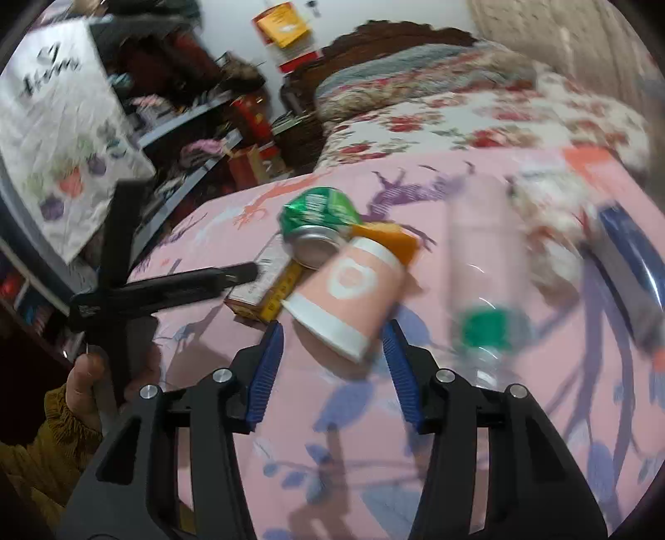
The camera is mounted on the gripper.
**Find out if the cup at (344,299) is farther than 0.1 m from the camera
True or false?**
True

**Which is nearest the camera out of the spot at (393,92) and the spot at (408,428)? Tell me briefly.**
Looks like the spot at (408,428).

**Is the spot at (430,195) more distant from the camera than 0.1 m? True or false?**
True

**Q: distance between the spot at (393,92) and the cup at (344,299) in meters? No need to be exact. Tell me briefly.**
1.33 m

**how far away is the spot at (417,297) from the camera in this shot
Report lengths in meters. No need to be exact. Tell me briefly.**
Close to 0.21 m.

